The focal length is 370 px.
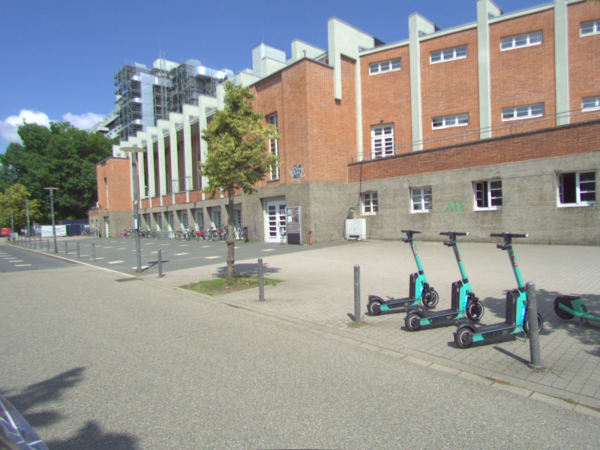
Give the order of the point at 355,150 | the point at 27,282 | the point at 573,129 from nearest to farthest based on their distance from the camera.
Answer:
the point at 27,282, the point at 573,129, the point at 355,150

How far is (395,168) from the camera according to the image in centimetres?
1801

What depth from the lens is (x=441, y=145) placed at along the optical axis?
53.2 feet

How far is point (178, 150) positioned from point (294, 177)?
24.6 metres

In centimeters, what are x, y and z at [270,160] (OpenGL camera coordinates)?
(-69, 145, -872)

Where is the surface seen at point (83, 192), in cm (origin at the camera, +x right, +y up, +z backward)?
(-3797, 562, -6590)

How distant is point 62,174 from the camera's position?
6441 centimetres

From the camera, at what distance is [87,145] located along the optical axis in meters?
67.0

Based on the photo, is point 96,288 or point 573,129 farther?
point 573,129

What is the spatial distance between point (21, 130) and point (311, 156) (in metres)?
69.3

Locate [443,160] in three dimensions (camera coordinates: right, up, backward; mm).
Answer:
(6241, 2719, -16207)

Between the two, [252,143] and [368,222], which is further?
[368,222]

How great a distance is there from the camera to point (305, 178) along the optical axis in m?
18.5

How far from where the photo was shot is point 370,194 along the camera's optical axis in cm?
1942

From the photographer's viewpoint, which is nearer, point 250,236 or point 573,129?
point 573,129

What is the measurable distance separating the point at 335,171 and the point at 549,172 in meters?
9.54

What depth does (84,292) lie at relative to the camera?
28.0ft

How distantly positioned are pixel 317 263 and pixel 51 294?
264 inches

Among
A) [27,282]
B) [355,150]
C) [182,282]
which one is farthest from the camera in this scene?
[355,150]

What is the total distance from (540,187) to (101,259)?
18.0 metres

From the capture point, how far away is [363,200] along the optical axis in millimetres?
19933

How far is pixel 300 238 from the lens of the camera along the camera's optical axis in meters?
18.2

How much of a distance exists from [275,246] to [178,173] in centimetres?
2558
